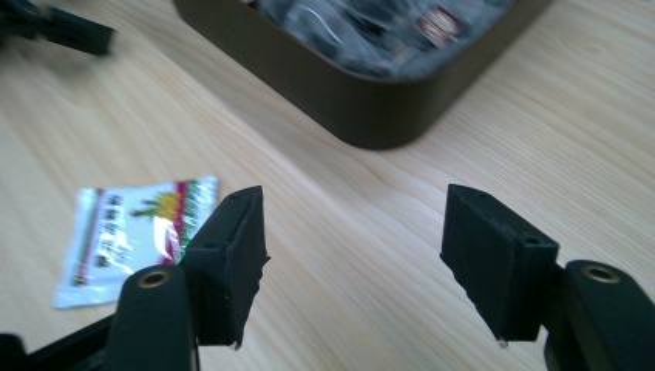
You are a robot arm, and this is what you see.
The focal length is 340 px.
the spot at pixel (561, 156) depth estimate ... 20.8 cm
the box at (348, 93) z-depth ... 17.3 cm
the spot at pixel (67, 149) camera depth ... 22.4 cm
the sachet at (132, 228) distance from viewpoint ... 19.7 cm
